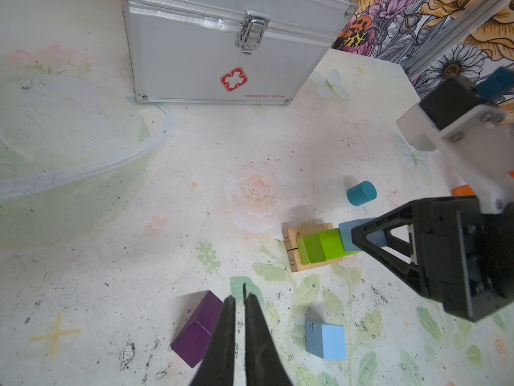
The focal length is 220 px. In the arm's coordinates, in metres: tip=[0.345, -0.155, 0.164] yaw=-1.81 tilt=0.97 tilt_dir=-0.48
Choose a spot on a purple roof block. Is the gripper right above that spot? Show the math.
Purple roof block: at (190, 343)
Spot straight below the gripper: (191, 306)
Error right in the image ≈ -0.001 m
Error up in the image ≈ -0.027 m
Image right, in the arm's axes = (cos(yaw), sin(yaw)) = (cos(-1.81), sin(-1.81)) = (-0.237, -0.972)
Image up, in the arm's axes = (-sin(yaw), cos(yaw)) = (0.972, -0.237)
Move = error right × image right + error up × image up = -0.001 × (-0.237, -0.972) + (-0.027) × (0.972, -0.237) = (-0.026, 0.007) m
New position = tip + move = (0.345, -0.155) + (-0.026, 0.007) = (0.319, -0.148) m
Length of the move = √((-0.026)² + 0.007²) = 0.027 m
Lined up (within 0.02 m)? 0.027 ≥ 0.02, so no
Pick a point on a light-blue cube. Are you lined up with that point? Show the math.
Light-blue cube: at (325, 336)
Spot straight below the gripper: (191, 306)
Error right in the image ≈ 0.139 m
Error up in the image ≈ -0.028 m
Image right, in the arm's axes = (cos(yaw), sin(yaw)) = (cos(-1.81), sin(-1.81)) = (-0.237, -0.972)
Image up, in the arm's axes = (-sin(yaw), cos(yaw)) = (0.972, -0.237)
Move = error right × image right + error up × image up = 0.139 × (-0.237, -0.972) + (-0.028) × (0.972, -0.237) = (-0.060, -0.128) m
New position = tip + move = (0.345, -0.155) + (-0.060, -0.128) = (0.285, -0.283) m
Length of the move = √((-0.060)² + (-0.128)²) = 0.141 m
Lined up (within 0.02 m)? 0.141 ≥ 0.02, so no
